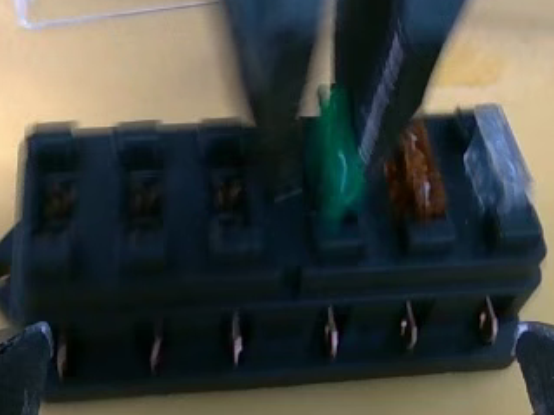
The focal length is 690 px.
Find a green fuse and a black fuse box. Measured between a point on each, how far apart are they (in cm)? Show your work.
Green fuse: at (339, 169), depth: about 11.6 cm
Black fuse box: at (271, 268), depth: about 12.3 cm
Gap in the image plane: about 2.0 cm
Depth gap = 12.3 - 11.6 = 0.7 cm
Distance = sqrt(gap in the image plane^2 + depth gap^2) = sqrt(2.0^2 + 0.7^2) = 2.1 cm
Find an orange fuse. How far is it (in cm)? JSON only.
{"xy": [414, 172], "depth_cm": 12.9}
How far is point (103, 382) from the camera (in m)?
0.134
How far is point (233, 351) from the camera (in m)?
0.135
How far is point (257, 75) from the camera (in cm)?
9.8
